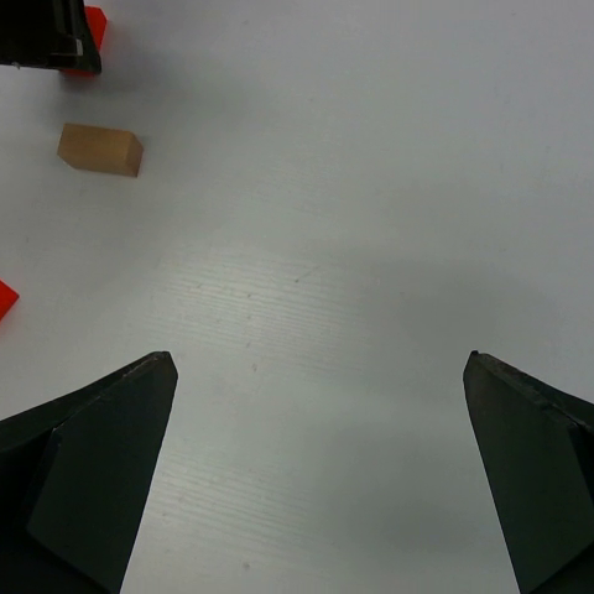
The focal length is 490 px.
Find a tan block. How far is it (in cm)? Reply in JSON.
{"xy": [88, 147], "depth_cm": 34.0}
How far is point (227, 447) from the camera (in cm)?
33.1
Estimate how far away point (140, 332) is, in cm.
34.3
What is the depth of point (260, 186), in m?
0.360
